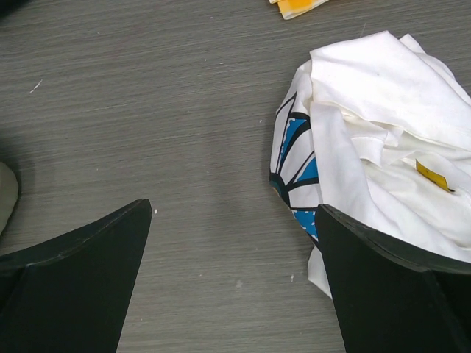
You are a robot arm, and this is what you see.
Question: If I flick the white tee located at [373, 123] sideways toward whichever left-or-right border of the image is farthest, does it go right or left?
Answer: Left

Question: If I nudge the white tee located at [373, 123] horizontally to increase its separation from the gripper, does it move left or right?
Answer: Right

